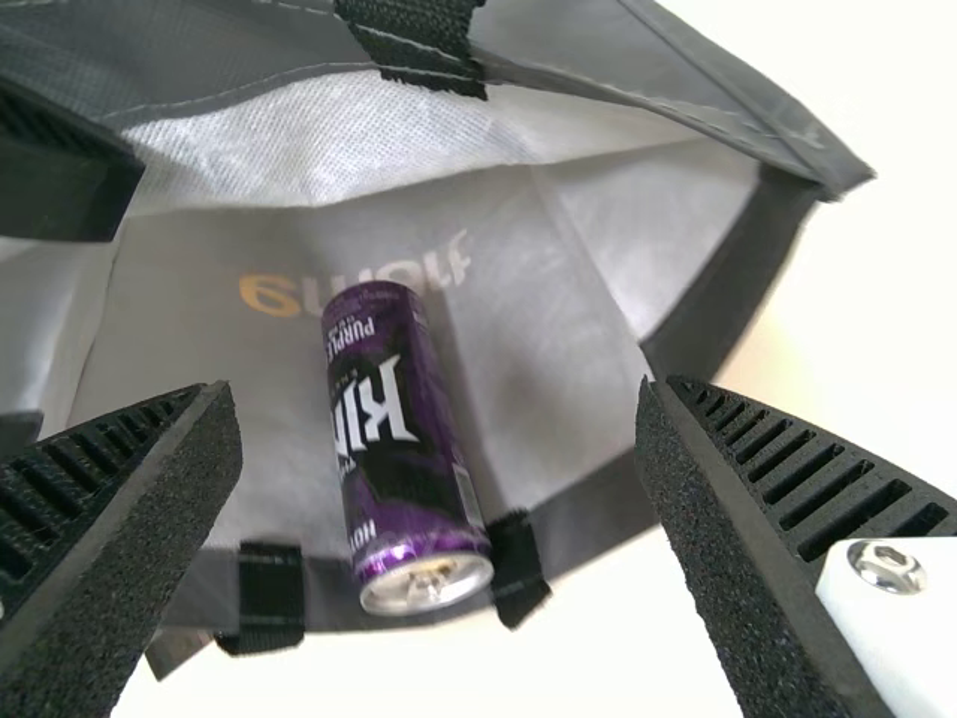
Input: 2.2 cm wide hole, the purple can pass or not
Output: no
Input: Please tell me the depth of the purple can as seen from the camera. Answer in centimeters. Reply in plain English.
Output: Seen from the camera, the purple can lies at a depth of 23.9 cm.
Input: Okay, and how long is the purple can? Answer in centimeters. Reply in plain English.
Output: Based on the photo, the length of the purple can is estimated at 15.6 cm.
